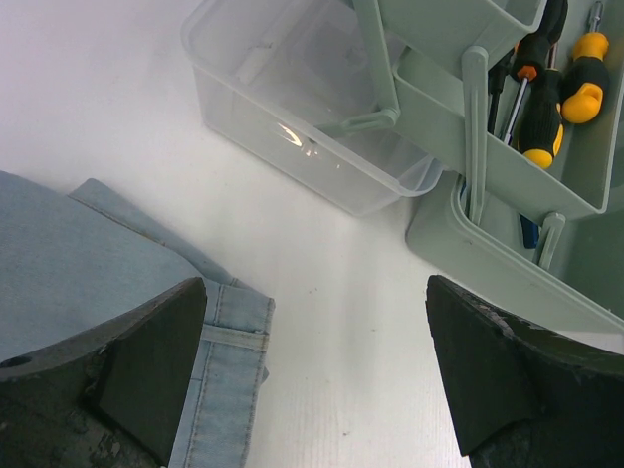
> So how far away from us is pixel (430,344) in this picture? Reply in plain English.
Approximately 37 centimetres.
> Where in the image can you see the table?
(314,374)
> How far from the camera would you say pixel (477,255) is? Reply in plain English.
Roughly 32 centimetres.
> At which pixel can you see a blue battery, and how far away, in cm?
I don't see a blue battery.
